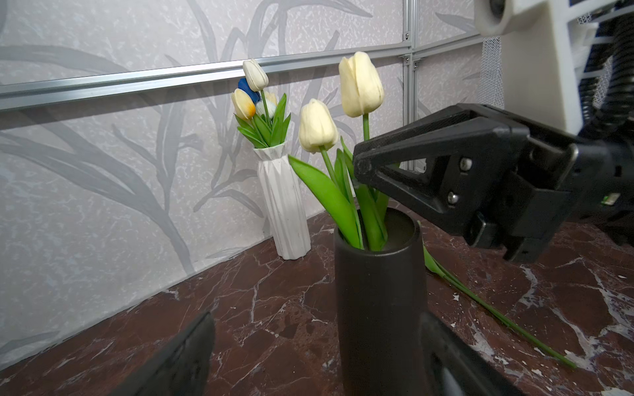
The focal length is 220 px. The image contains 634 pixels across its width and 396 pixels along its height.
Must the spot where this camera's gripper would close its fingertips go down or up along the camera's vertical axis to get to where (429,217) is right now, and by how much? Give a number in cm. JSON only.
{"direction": "up", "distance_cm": 3.8}

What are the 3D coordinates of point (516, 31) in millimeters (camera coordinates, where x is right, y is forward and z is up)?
(104, 114, 80)

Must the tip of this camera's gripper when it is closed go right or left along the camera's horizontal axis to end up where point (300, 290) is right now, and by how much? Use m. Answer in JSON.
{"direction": "left", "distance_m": 0.028}

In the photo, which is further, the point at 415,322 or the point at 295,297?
the point at 295,297

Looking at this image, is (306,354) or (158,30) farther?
(158,30)

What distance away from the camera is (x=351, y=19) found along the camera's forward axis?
626mm

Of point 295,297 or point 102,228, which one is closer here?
point 295,297

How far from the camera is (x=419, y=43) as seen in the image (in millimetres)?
719

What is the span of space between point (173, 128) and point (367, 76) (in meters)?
0.457

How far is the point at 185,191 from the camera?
1.674 feet

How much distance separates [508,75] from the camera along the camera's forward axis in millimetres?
133

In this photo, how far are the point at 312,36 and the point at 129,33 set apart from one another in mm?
391

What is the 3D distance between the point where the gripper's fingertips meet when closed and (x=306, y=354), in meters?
0.277

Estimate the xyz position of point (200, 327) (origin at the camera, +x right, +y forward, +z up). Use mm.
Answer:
(-44, 85, -47)

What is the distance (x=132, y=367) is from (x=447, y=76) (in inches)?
38.45

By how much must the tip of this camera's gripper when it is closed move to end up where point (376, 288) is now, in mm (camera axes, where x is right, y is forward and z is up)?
(45, 68, -11)

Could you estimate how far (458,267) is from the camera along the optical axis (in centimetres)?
40.7

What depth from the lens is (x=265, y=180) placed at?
0.438 meters

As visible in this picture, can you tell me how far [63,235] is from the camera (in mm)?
418

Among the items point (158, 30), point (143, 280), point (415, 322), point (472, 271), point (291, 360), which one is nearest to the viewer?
point (415, 322)

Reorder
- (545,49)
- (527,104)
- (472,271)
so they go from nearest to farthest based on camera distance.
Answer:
1. (545,49)
2. (527,104)
3. (472,271)

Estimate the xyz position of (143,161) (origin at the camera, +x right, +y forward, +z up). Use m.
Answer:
(-0.355, 0.457, 0.068)

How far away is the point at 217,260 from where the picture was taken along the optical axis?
0.579m

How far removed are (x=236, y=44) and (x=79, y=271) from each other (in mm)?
546

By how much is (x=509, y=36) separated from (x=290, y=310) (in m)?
0.408

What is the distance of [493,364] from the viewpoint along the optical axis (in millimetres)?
271

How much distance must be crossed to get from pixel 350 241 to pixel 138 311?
0.505 m
